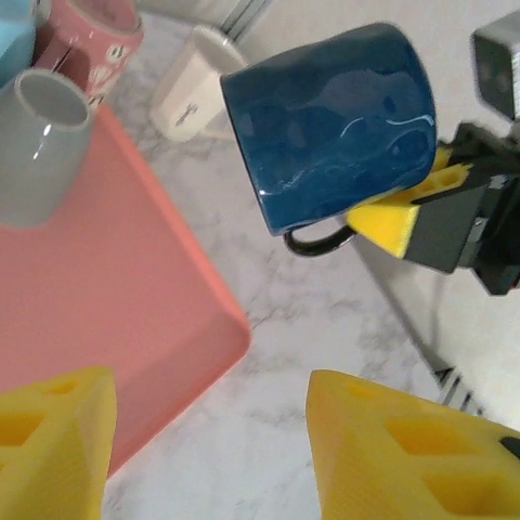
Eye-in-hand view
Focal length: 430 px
(1) right or left: where does the blue mug @ column 334, row 116 have to go to get to the white mug @ column 186, row 100?
Solution: left
(2) Can you tell whether the blue mug @ column 334, row 116 is farther from the camera or closer to it than the white mug @ column 186, row 100?
Solution: closer
